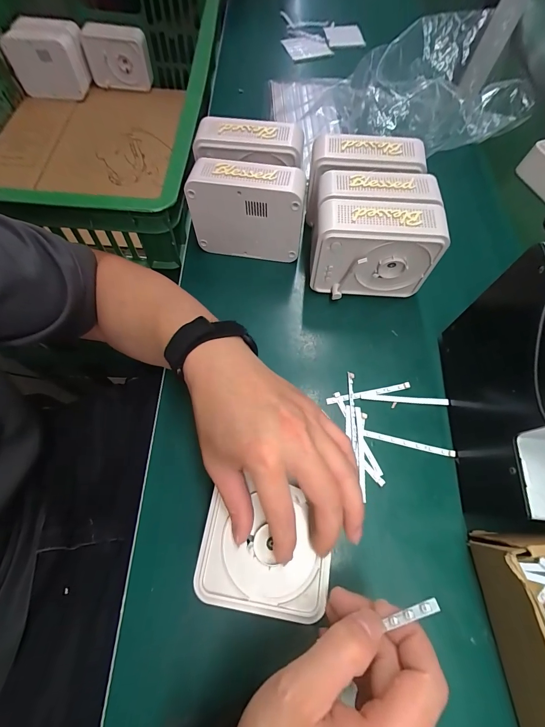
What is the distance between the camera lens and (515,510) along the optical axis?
0.268 metres

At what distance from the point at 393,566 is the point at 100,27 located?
1030mm

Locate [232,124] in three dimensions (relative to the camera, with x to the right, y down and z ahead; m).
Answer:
(-0.045, -0.267, 0.351)

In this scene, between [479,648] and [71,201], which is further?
[71,201]

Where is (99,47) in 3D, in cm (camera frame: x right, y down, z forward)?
(-36.0, -65.7, 65.3)

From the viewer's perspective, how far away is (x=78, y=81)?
0.675 m

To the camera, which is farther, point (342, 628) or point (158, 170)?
point (158, 170)

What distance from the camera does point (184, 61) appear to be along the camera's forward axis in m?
0.737

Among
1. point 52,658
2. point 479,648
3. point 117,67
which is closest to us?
point 479,648

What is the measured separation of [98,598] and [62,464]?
172mm

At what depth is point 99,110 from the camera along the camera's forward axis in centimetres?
69.1

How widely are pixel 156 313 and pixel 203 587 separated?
234mm

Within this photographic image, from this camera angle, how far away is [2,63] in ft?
2.065

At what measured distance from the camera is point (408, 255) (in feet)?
1.031

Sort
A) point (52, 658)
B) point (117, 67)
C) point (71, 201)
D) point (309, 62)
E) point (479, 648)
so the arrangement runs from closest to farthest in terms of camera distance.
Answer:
point (479, 648) < point (71, 201) < point (52, 658) < point (309, 62) < point (117, 67)

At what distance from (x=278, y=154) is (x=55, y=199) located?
9.33 inches

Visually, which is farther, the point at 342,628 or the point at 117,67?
the point at 117,67

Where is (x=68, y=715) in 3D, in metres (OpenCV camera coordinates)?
(-0.210, 0.362, 0.323)

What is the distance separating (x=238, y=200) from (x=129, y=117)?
1.840ft

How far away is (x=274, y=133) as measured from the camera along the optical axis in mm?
347

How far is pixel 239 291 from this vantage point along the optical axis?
0.439 m

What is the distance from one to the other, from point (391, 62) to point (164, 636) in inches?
28.43

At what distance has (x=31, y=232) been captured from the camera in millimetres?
272
